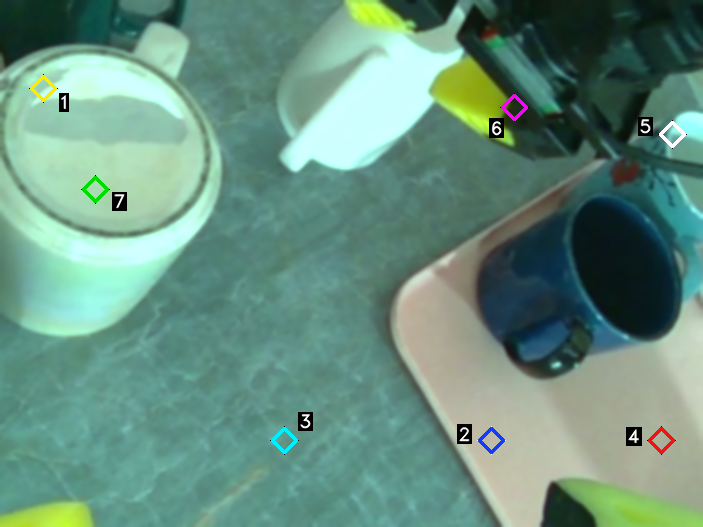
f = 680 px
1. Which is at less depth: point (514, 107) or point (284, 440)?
point (514, 107)
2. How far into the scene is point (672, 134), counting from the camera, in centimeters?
42.7 cm
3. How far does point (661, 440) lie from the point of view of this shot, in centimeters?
48.2 cm
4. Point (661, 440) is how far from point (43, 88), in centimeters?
45.0 cm
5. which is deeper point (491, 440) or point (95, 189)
point (491, 440)
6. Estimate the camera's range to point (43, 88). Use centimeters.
22.2 cm
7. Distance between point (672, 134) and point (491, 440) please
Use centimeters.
21.8 cm
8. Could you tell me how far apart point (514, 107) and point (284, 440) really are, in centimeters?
20.2 cm
